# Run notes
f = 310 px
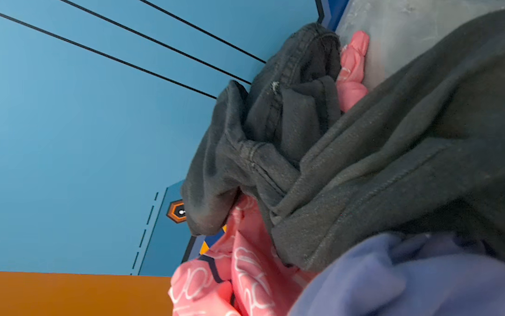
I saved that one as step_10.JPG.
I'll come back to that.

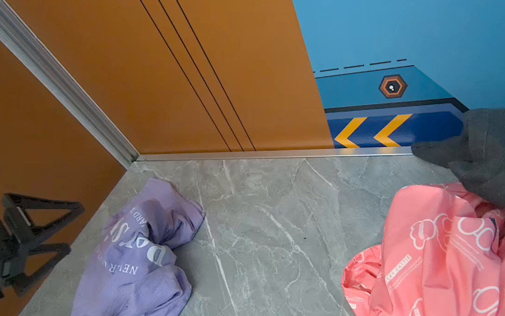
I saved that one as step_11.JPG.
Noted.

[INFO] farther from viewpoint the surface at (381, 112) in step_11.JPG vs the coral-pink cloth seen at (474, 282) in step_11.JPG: surface at (381, 112) in step_11.JPG
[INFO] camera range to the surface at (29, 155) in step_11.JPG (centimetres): 79.7
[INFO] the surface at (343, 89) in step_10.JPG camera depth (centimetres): 33.8
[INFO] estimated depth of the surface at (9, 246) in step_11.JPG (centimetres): 38.9
